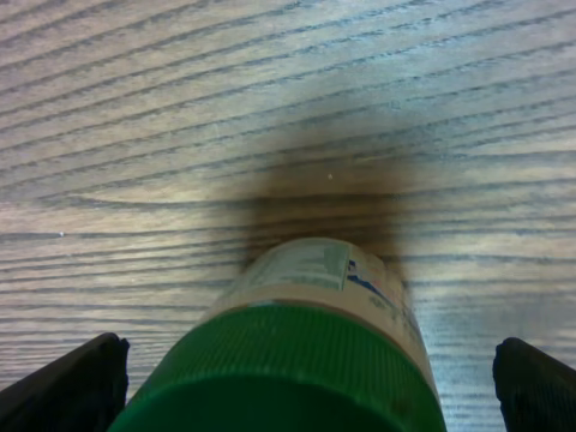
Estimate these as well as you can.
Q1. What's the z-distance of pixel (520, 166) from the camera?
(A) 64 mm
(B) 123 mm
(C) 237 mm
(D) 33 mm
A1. B

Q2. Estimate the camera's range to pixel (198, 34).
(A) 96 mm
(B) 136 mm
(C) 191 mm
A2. B

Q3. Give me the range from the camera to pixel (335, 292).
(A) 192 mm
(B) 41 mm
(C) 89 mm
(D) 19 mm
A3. C

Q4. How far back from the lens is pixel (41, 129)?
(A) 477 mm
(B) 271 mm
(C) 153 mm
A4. C

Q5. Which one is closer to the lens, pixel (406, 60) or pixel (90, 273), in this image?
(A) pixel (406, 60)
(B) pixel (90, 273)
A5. A

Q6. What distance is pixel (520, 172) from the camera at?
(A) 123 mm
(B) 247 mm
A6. A

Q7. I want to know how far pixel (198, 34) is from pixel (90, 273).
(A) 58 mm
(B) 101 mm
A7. B

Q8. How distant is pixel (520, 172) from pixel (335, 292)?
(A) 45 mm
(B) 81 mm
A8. B

